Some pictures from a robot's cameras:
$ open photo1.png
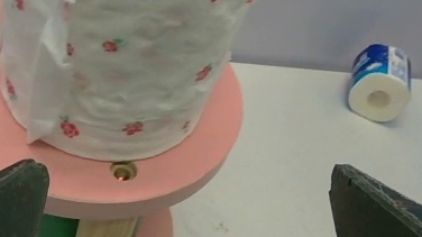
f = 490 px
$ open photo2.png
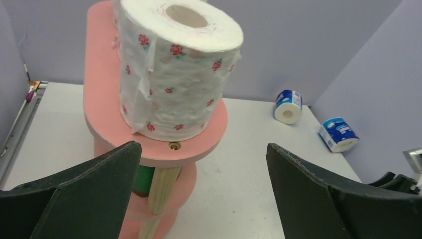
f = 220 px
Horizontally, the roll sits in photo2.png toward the right.
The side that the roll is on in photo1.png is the right.
